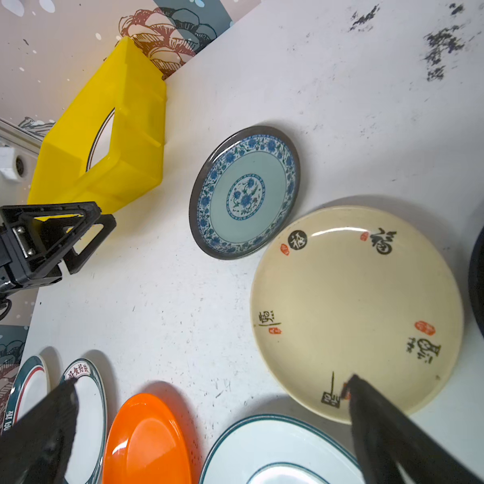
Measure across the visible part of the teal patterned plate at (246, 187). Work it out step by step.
Actual span: about 15.0 cm
Edges: (213, 256), (276, 129)
Apparent span = sqrt((276 - 213)^2 + (256 - 129)^2) = 142 px
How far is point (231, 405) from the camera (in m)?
0.263
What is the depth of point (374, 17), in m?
0.274
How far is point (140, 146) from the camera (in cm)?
42.2
